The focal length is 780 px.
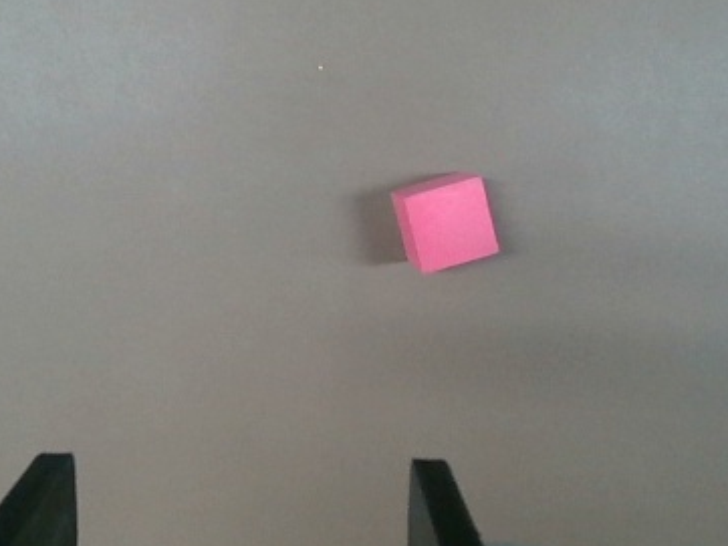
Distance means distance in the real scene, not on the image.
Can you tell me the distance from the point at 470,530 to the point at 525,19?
560mm

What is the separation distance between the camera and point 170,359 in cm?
63.7

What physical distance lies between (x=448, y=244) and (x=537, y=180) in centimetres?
11.3

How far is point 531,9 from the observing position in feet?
2.038

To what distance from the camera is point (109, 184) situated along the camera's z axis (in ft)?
1.991

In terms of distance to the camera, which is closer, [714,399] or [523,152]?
[523,152]

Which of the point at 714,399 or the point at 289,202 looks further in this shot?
the point at 714,399

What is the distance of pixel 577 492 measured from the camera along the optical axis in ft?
2.291

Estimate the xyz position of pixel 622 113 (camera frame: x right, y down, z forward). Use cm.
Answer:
(20.7, -12.9, 64.5)

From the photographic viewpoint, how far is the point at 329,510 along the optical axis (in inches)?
26.60

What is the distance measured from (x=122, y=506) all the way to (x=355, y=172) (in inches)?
13.48

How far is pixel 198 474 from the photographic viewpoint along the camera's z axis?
657 millimetres

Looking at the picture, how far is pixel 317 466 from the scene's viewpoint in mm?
668

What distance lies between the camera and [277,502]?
669mm

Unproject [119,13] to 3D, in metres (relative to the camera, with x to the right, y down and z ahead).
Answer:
(-0.191, -0.203, 0.585)

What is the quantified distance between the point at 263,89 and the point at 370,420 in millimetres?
286

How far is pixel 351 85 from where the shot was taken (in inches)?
24.23

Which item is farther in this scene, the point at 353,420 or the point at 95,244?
the point at 353,420

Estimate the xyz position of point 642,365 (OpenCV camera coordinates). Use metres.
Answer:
(0.232, 0.077, 0.685)

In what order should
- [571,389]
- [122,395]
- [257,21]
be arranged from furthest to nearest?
[571,389] > [122,395] > [257,21]

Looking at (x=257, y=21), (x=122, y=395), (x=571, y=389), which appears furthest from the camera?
(x=571, y=389)

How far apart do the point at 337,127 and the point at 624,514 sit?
16.28 inches

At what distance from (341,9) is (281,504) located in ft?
1.352
